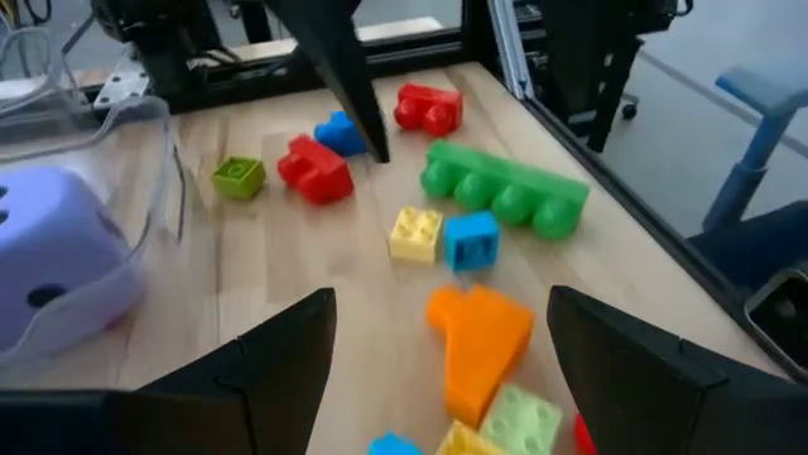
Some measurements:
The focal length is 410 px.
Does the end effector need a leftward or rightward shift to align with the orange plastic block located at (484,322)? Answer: Right
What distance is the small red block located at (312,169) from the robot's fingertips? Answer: 24.8 cm
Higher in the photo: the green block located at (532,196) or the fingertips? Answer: The green block located at (532,196)
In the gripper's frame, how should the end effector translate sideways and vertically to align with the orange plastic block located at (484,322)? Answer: 3.0 cm to the right and 6.4 cm down
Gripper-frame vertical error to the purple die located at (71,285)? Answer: 5.2 cm down
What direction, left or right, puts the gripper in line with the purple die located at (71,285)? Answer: Left
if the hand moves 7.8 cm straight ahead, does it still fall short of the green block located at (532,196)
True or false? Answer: True
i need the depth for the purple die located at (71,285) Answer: 23.0 cm
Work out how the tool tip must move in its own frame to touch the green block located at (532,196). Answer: 7.9 cm to the right, 2.2 cm down and 19.1 cm forward
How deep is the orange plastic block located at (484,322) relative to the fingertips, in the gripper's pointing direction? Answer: 9.1 cm
